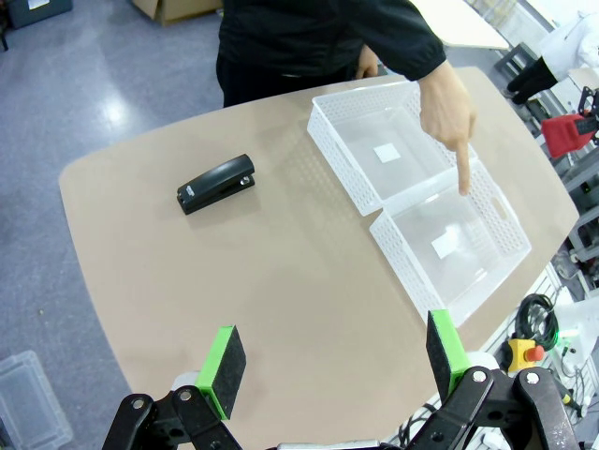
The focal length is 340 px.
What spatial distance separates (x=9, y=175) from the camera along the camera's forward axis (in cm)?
120.3

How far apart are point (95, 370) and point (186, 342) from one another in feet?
3.242

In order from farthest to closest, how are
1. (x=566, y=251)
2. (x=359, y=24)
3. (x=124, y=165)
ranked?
1. (x=566, y=251)
2. (x=124, y=165)
3. (x=359, y=24)

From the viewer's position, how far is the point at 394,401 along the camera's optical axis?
45.7 cm

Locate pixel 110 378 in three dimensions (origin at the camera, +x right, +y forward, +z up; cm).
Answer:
(-72.6, 106.6, -56.4)

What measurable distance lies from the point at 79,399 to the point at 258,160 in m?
1.175

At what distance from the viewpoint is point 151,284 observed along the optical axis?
42.6 centimetres

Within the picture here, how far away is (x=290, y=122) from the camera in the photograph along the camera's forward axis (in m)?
0.599

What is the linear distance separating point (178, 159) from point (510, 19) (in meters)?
4.006

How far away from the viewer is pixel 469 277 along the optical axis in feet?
1.915

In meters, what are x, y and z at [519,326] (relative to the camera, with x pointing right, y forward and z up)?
(0.578, 0.745, -0.256)

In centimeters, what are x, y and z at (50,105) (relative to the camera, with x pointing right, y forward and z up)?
(-137.4, 140.2, 67.9)

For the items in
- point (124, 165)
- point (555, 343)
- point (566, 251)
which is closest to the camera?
point (124, 165)

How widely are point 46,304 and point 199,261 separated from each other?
111.9cm

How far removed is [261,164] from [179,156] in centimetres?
13.5

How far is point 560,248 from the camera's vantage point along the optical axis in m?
1.963

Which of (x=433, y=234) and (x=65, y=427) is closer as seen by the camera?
(x=433, y=234)

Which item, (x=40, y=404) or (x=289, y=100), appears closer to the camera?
(x=289, y=100)

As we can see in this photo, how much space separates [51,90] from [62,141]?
0.423 m

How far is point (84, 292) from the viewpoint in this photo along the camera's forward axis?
115.8 centimetres

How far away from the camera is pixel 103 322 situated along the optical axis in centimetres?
38.6

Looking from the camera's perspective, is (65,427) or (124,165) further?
(65,427)

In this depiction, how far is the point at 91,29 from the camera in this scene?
1.687 metres
